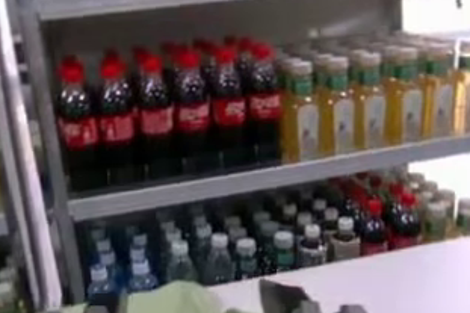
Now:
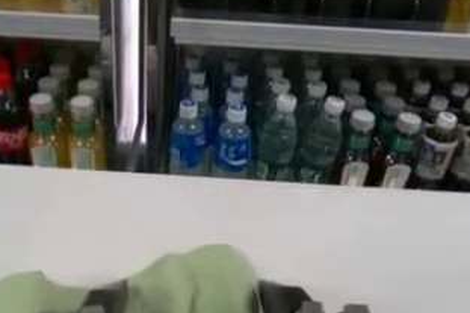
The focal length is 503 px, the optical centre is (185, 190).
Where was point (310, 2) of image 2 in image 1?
[175, 166]
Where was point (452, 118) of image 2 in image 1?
[315, 228]
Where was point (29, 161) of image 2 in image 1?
out of view
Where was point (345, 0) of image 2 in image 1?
[202, 159]
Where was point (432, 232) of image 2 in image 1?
[245, 303]
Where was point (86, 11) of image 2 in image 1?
out of view
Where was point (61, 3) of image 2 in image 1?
out of view
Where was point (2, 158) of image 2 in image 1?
out of view
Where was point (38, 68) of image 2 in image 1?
out of view
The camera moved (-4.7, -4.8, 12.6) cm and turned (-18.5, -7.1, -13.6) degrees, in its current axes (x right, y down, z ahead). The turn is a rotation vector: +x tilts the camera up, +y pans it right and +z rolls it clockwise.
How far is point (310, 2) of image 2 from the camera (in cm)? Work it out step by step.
Same point in image 1: (175, 166)
Lens distortion: small
Without the rotation = (175, 166) rotated by (18.5, 7.1, 13.6) degrees = (266, 1)
Parallax in x = 266 − 310 = -44 px
Pixels from centre = 266 − 185 = 81 px
Depth = (focal length × move right − pixels from centre × move ahead) / parallax = (503 × (-4.7) − 81 × 12.6) / (-44) = (-2364.1 − 1020.6) / (-44) = -3384.7 / (-44) = 76.9 cm
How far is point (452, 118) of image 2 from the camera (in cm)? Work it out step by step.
Same point in image 1: (315, 228)
Lens distortion: small
Without the rotation = (315, 228) rotated by (18.5, 7.1, 13.6) degrees = (393, 102)
Parallax in x = 393 − 452 = -59 px
Pixels from centre = 393 − 185 = 208 px
Depth = (focal length × move right − pixels from centre × move ahead) / parallax = (503 × (-4.7) − 208 × 12.6) / (-59) = (-2364.1 − 2620.8) / (-59) = -4984.9 / (-59) = 84.5 cm
